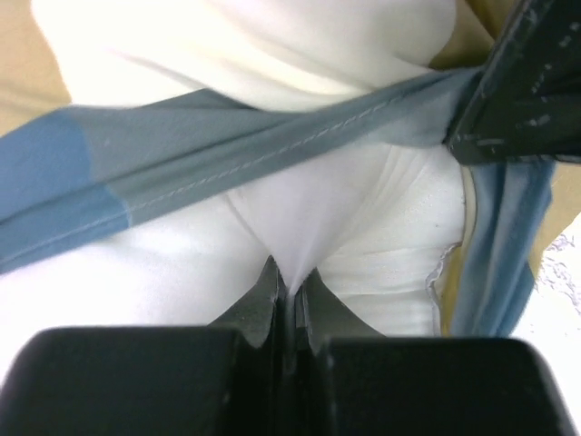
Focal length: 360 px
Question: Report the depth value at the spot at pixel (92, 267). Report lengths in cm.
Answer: Roughly 16.1 cm from the viewpoint.

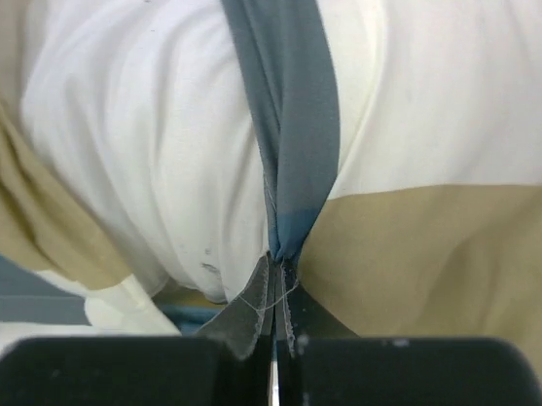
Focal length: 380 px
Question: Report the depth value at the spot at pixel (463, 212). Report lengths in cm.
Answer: Roughly 16.1 cm from the viewpoint.

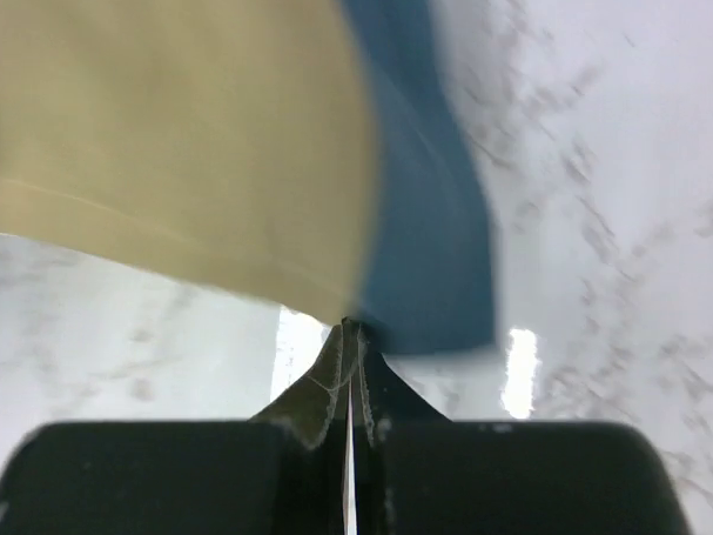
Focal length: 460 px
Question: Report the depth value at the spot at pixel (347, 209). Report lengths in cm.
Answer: Roughly 22.5 cm from the viewpoint.

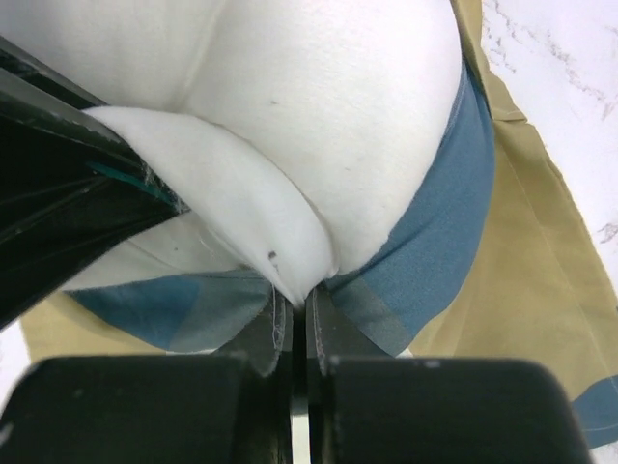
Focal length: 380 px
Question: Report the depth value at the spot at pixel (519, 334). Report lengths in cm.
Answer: Roughly 26.4 cm from the viewpoint.

